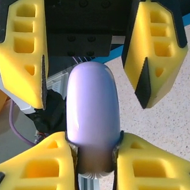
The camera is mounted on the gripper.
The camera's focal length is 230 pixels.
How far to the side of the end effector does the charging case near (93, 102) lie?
Left 0.1 cm.
